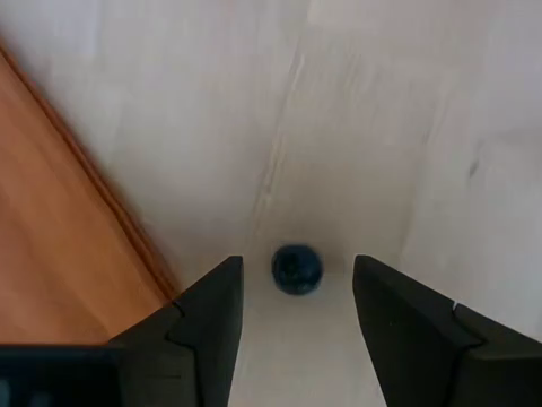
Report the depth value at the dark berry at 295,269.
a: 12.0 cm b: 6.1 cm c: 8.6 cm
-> a
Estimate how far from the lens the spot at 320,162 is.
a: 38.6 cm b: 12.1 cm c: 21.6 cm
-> b
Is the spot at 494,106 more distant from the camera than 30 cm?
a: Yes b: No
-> b
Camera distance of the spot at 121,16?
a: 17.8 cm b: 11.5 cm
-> b
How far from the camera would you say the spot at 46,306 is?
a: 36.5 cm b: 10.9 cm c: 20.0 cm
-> b
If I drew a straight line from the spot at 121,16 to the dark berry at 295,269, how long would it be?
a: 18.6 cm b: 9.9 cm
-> b
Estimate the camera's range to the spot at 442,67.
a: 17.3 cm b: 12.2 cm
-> b
